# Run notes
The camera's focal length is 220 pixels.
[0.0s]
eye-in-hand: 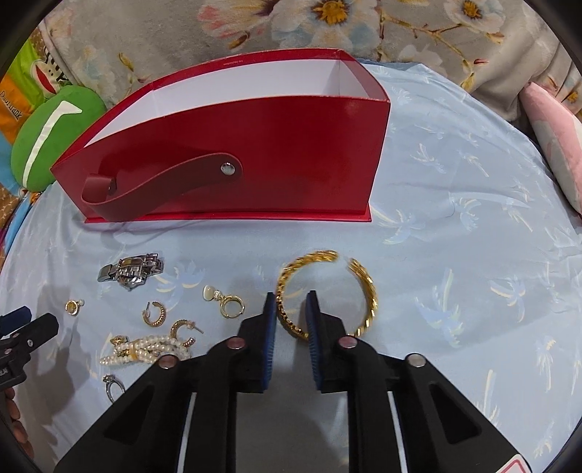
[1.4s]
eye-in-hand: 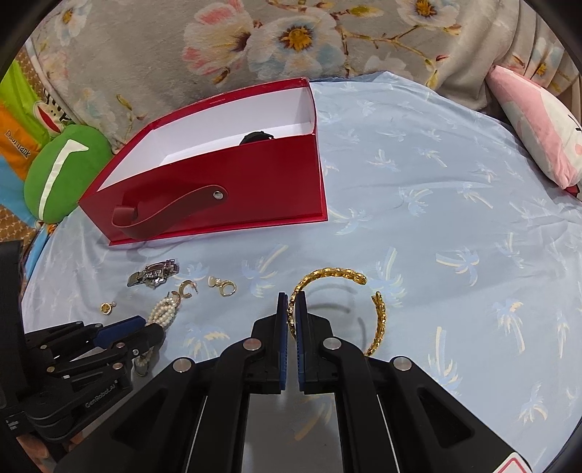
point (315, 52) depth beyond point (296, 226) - 142 mm
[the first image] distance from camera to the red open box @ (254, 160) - 131 mm
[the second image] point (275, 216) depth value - 228 mm
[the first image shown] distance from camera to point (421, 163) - 207 mm
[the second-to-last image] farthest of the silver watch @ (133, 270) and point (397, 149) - point (397, 149)
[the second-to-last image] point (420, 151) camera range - 222 mm
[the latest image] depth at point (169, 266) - 207 mm
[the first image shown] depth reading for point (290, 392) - 101 mm
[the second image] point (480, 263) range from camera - 160 mm
